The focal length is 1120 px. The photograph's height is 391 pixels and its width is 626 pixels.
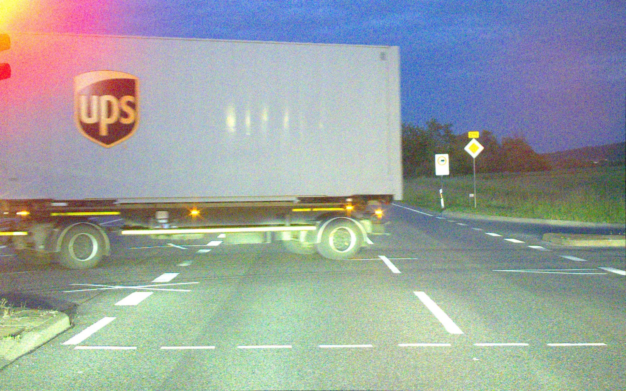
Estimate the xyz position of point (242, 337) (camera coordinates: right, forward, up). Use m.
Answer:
(-0.65, 10.63, -1.38)

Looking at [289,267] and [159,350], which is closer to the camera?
[159,350]

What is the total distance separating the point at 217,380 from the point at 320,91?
12218 millimetres

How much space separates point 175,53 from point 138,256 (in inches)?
176

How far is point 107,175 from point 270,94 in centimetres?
323

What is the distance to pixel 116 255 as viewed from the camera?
19.1m

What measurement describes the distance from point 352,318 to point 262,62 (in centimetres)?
867

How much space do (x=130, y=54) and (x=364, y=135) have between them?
450 centimetres

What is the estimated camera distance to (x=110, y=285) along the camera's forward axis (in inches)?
623

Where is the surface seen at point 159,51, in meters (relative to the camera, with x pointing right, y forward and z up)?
(-2.60, 19.23, 2.39)

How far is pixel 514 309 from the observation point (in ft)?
42.7

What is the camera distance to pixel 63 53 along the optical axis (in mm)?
18666

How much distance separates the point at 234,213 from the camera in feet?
66.4

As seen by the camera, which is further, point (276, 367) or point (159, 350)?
point (159, 350)

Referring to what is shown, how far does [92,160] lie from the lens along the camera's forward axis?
18.8 metres

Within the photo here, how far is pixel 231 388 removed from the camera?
813 centimetres

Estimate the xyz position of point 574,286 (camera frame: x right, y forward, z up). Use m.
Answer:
(3.74, 15.84, -1.34)

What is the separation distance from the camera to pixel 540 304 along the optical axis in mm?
13686

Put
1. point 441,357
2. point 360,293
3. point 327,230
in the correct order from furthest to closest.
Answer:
point 327,230, point 360,293, point 441,357

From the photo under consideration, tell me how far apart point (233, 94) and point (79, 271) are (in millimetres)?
4072

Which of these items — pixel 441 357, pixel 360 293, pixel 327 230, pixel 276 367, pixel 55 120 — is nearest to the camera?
pixel 276 367

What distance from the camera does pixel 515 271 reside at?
1840 cm

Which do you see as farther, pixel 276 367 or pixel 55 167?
pixel 55 167
